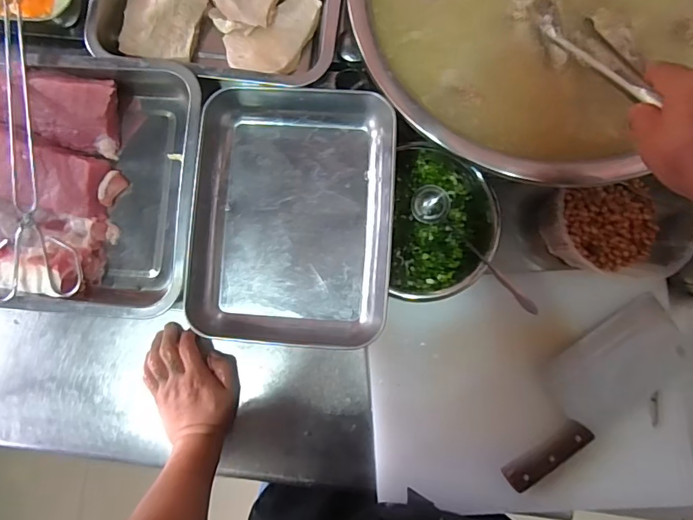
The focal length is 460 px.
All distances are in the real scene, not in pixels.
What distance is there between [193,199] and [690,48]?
1.739 feet

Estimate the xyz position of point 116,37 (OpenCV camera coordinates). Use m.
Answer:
(-0.254, -0.246, 0.473)

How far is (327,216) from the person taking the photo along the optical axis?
1.591 feet

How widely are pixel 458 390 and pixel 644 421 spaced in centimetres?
23.9

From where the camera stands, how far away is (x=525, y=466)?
594mm

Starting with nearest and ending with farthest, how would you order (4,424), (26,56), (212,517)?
1. (26,56)
2. (4,424)
3. (212,517)

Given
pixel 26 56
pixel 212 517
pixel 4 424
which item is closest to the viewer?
pixel 26 56

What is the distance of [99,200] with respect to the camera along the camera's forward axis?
463mm

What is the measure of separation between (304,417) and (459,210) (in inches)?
13.26

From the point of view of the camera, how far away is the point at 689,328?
0.639 m

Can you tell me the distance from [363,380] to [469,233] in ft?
0.777

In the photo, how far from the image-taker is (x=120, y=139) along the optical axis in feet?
1.575

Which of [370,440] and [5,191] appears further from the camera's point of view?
[370,440]

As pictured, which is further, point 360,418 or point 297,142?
point 360,418

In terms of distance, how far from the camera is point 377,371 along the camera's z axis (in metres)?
0.621

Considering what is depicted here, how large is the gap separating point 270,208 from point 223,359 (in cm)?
24.3

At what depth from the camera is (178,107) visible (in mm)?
481

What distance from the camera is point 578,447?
1.958 feet

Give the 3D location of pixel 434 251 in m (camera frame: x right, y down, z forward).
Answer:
(0.107, -0.011, 0.583)

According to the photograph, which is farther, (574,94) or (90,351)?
(90,351)

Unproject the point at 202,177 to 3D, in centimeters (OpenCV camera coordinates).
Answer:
(-14.8, -8.5, 45.4)

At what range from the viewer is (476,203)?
1.957 ft

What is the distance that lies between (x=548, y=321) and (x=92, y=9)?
0.649 meters
